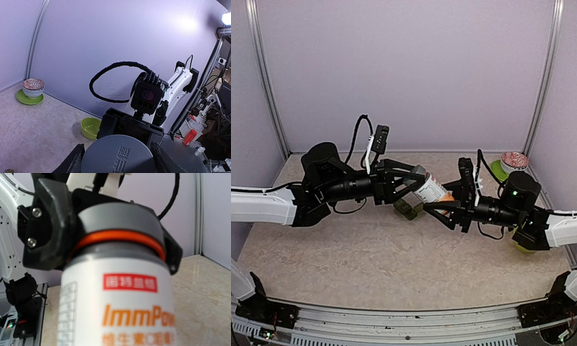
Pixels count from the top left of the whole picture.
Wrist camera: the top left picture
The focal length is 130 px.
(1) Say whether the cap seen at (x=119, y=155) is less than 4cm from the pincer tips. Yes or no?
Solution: yes
